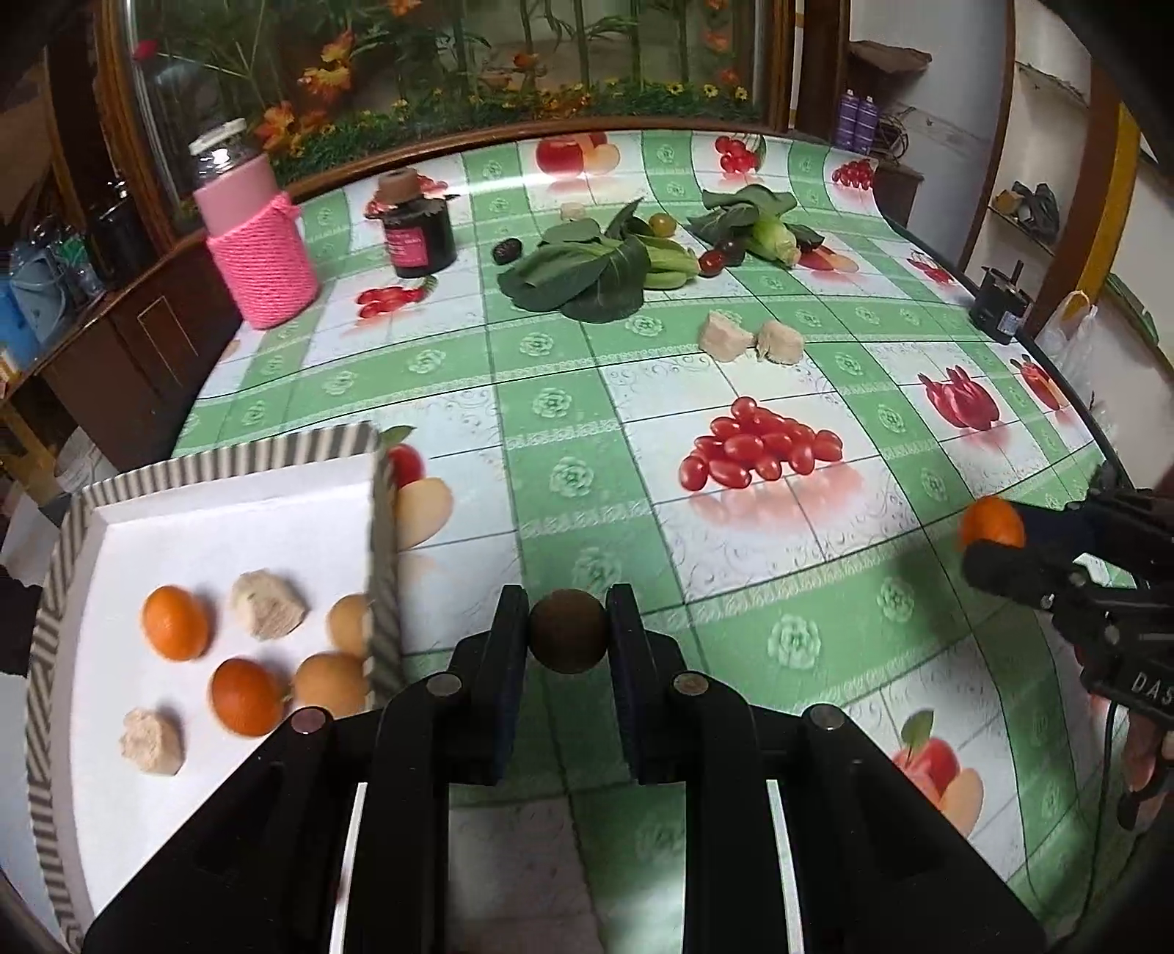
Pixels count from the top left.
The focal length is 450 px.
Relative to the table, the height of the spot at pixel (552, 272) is 19 millimetres.
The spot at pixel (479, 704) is 77 millimetres above the table.
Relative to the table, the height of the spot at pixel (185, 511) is 15 millimetres.
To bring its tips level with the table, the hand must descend 37 millimetres.
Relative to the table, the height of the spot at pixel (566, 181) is 24 millimetres.
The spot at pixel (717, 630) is 0 millimetres above the table.
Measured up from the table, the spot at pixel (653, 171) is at 30 millimetres.
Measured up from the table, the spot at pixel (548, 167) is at 41 millimetres.
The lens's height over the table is 163 millimetres.
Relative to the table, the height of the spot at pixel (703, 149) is 60 millimetres.
